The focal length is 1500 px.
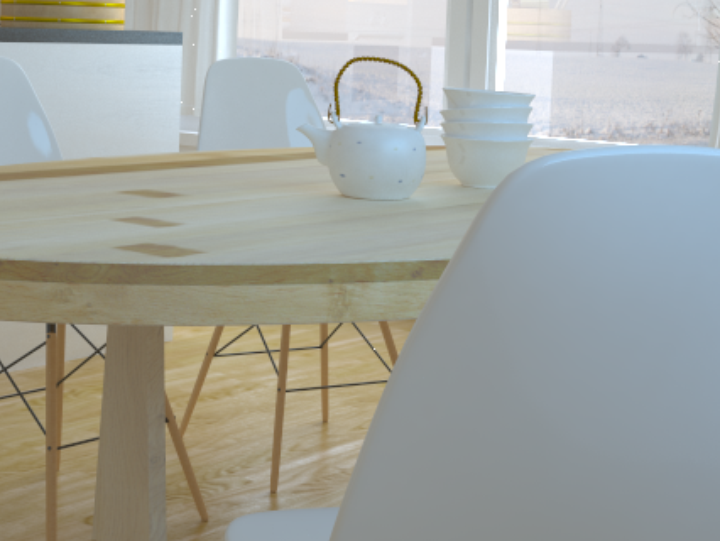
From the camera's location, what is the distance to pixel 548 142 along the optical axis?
503 cm

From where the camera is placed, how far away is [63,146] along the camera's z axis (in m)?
4.15

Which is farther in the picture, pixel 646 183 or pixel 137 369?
pixel 137 369

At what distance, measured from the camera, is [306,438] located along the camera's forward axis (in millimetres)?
3630

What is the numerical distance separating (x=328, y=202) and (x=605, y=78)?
9.48 feet

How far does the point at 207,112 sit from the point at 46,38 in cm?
79

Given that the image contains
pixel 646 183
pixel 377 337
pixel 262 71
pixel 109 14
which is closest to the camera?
pixel 646 183

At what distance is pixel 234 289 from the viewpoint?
5.24ft

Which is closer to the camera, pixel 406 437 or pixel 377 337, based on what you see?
pixel 406 437

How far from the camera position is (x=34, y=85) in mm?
4028

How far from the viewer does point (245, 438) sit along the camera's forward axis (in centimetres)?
360

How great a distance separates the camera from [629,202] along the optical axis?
113cm

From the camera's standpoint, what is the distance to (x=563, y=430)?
1192 millimetres

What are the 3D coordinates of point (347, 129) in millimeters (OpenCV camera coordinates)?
(-19, -210, 2224)

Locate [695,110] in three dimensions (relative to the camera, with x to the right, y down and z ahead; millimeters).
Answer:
(1032, -499, 4734)

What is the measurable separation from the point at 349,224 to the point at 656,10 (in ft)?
10.1

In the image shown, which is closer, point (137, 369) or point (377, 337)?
point (137, 369)

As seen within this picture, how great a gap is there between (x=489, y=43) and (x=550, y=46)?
0.72 ft

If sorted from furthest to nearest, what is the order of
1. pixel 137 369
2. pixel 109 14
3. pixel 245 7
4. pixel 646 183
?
1. pixel 245 7
2. pixel 109 14
3. pixel 137 369
4. pixel 646 183

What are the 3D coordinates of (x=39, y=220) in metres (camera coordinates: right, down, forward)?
(-0.40, -0.06, 1.84)

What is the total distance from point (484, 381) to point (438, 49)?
420 cm

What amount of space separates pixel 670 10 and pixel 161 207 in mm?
3068

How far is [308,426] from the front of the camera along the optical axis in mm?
3736
